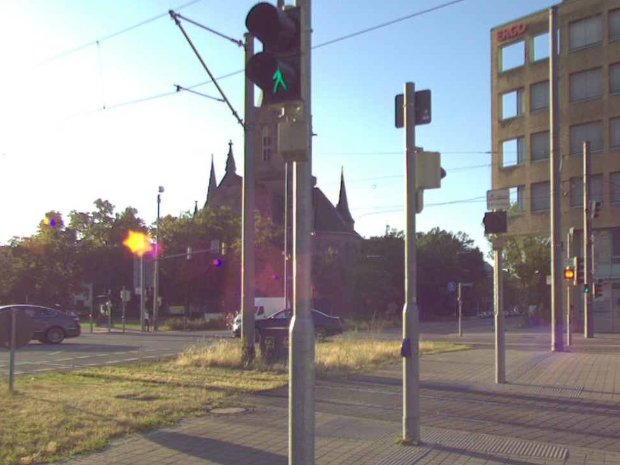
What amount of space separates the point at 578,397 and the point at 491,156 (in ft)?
135

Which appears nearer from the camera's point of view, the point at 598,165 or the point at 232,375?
the point at 232,375

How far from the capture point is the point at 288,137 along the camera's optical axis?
3880 mm

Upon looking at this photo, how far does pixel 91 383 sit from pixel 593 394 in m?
8.27

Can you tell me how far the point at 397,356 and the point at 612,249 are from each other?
31233mm

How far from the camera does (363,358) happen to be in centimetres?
1438

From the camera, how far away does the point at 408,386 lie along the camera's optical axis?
10.5 meters

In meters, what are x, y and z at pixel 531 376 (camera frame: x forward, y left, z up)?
(11.50, -4.09, -2.57)

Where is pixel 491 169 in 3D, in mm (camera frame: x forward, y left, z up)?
(48210, -13673, 4514)

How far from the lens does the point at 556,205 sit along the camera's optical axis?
68.0 feet

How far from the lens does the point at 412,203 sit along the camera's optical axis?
645 cm

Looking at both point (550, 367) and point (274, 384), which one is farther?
point (550, 367)

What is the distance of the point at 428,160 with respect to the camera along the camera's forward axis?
6.65 meters

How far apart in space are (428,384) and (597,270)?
3102cm

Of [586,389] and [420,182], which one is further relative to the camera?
[586,389]

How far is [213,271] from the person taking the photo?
80.0 meters

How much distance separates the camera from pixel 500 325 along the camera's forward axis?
4653cm

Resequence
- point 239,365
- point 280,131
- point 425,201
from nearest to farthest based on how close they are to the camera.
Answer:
1. point 280,131
2. point 425,201
3. point 239,365

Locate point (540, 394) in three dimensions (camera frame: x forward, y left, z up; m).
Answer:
(9.31, -3.45, -2.36)

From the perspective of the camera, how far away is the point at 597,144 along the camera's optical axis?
140 feet

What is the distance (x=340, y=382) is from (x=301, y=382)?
78 centimetres

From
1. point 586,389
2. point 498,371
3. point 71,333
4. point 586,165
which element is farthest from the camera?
point 586,165

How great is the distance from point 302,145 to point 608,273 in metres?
42.8
